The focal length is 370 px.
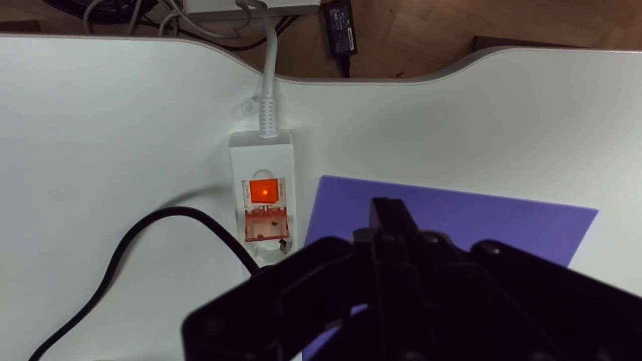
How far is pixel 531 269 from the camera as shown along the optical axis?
110 millimetres

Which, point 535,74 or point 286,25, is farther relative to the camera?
point 286,25

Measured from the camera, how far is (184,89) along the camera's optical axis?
286 millimetres

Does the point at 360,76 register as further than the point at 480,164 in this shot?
Yes

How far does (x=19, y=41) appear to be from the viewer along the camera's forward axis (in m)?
0.252

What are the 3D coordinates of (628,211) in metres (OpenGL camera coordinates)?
(0.359, -0.035, -0.433)

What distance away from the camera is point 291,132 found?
31.5 cm

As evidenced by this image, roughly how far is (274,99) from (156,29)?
0.858 meters

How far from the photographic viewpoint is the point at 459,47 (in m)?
1.095

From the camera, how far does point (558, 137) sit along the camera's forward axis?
0.371m

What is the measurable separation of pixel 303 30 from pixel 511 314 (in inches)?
41.05

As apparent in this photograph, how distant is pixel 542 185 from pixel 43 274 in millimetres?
492

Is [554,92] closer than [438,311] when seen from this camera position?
No

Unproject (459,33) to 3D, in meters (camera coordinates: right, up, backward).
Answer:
(0.401, 0.434, -1.078)

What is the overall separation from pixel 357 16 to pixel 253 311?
104.9cm

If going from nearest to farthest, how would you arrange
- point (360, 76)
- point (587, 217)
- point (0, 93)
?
point (0, 93), point (587, 217), point (360, 76)

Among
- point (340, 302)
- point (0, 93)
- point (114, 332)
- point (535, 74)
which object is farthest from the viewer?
point (114, 332)

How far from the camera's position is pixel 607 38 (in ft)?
3.841

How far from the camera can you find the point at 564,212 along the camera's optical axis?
16.29 inches

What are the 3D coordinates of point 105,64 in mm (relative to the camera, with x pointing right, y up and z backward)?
(-158, 86, -268)

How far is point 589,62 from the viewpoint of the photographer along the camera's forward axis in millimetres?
343

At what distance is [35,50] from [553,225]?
510 mm
